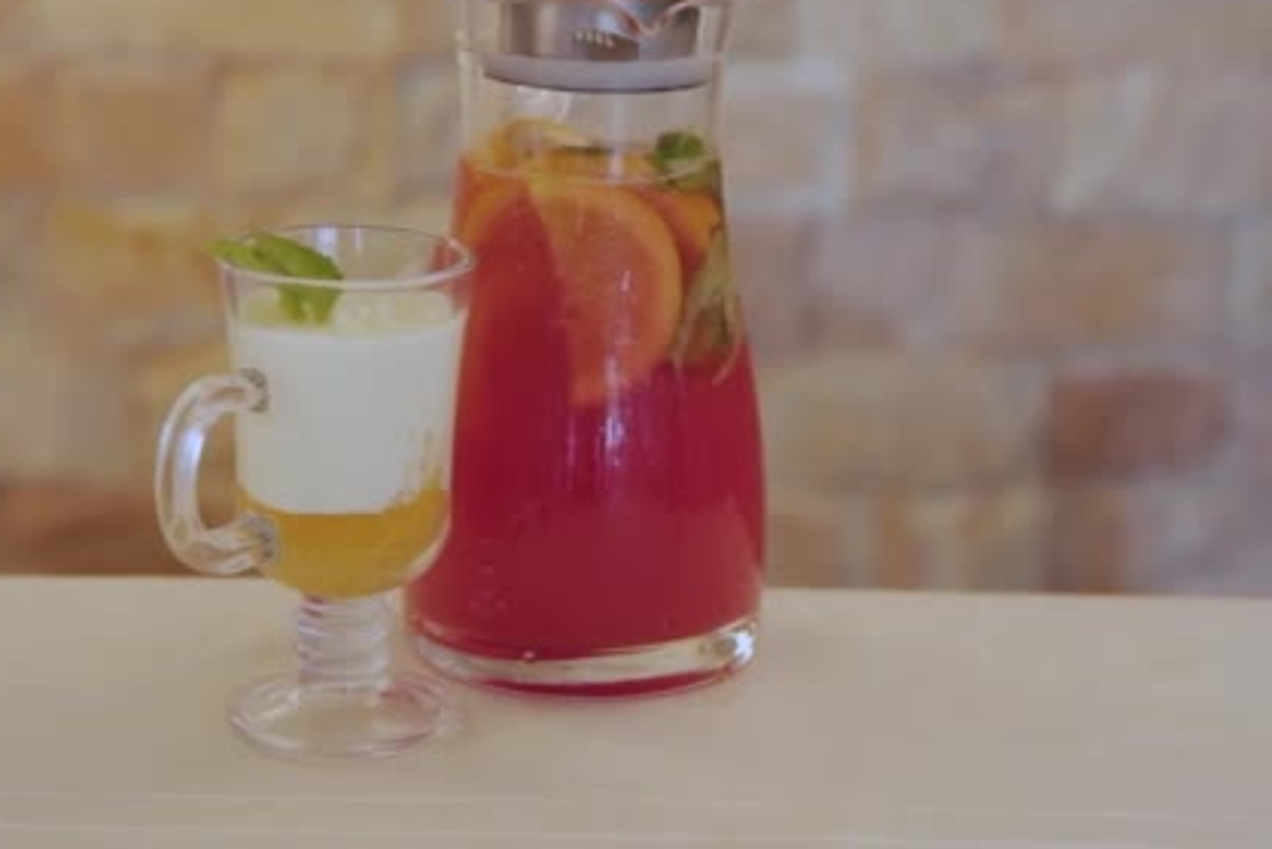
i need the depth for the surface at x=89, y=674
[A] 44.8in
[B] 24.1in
A

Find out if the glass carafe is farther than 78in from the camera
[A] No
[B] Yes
A

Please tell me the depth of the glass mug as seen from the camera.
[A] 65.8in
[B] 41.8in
B

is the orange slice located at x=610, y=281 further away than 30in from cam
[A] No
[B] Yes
B

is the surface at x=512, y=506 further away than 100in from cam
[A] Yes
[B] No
B

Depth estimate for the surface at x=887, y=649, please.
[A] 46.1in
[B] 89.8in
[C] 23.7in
A

